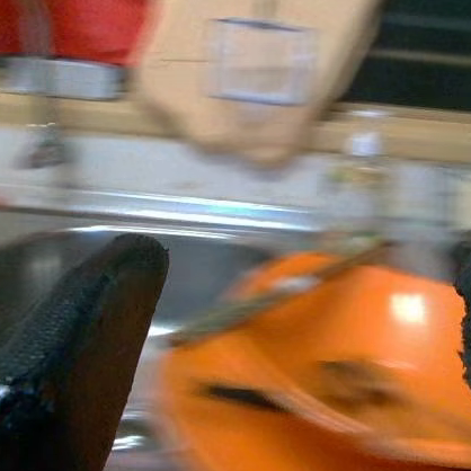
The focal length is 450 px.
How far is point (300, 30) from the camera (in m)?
0.58
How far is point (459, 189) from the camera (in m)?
0.56
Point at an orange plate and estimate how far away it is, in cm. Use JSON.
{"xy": [387, 316], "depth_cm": 33.8}
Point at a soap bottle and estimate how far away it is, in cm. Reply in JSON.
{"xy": [354, 194], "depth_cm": 52.9}
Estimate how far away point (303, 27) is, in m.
0.62
